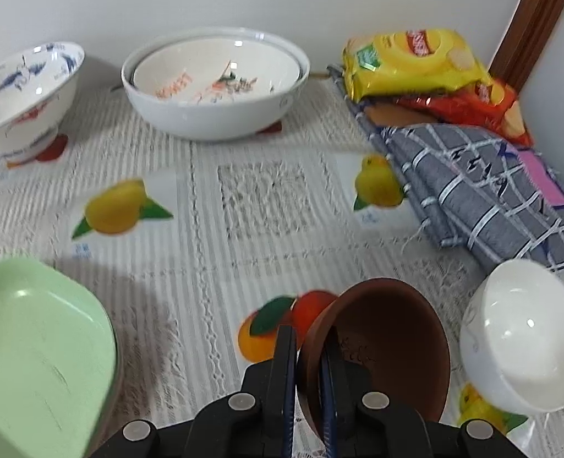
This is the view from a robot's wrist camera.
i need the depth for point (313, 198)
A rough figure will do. 30 cm, roughly.
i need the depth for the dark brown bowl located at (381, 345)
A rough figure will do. 12 cm, roughly.
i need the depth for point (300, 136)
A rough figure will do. 35 cm, roughly.
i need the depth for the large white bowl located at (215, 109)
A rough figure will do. 26 cm, roughly.
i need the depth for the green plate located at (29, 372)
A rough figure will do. 17 cm, roughly.
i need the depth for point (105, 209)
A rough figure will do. 26 cm, roughly.
